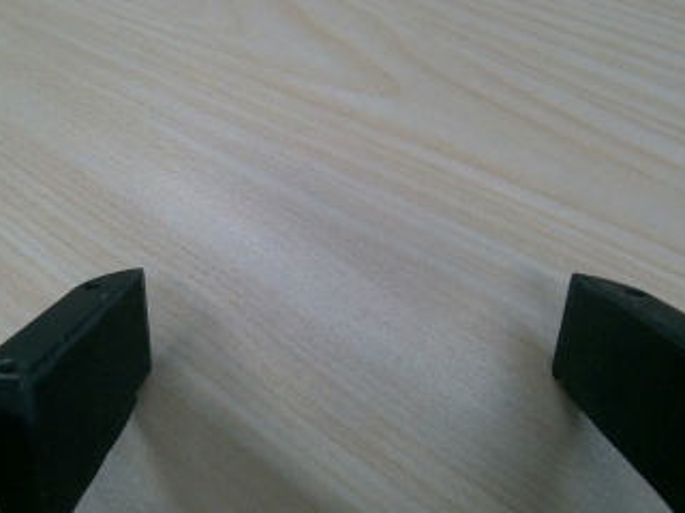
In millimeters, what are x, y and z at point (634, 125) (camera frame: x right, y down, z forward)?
(84, -38, 141)

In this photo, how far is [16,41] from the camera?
0.144 metres

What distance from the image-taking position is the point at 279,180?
0.124m

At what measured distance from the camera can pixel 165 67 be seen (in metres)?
0.141

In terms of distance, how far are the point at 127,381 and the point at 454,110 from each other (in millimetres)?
115

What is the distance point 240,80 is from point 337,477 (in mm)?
114

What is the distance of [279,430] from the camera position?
9.5 cm

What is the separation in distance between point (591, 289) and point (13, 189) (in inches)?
5.38

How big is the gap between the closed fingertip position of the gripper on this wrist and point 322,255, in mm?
8

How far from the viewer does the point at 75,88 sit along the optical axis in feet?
0.443

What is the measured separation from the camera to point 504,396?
102mm

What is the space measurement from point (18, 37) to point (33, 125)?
0.042 m

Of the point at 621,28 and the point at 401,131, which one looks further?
the point at 621,28

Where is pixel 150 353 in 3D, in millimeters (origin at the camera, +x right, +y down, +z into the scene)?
(-43, 22, 100)

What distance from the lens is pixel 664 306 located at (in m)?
0.075

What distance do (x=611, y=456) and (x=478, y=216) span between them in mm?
60

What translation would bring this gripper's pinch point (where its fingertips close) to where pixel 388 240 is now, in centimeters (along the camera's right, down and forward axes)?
(1.2, -1.0, 0.5)

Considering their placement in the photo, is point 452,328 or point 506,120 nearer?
point 452,328

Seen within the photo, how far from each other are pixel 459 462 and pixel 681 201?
93mm

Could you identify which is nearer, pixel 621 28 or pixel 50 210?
pixel 50 210

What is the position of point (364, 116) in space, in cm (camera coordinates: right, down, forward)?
(0.6, -4.1, 13.7)

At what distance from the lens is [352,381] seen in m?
0.100

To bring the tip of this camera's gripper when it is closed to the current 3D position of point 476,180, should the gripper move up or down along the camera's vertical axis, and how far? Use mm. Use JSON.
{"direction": "up", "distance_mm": 27}

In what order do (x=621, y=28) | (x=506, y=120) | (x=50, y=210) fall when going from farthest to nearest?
(x=621, y=28) > (x=506, y=120) > (x=50, y=210)

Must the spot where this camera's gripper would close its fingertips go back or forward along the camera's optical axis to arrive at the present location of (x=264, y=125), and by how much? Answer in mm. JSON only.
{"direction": "forward", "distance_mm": 20}

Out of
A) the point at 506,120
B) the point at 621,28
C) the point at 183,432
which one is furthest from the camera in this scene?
the point at 621,28

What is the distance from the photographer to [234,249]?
4.47 inches
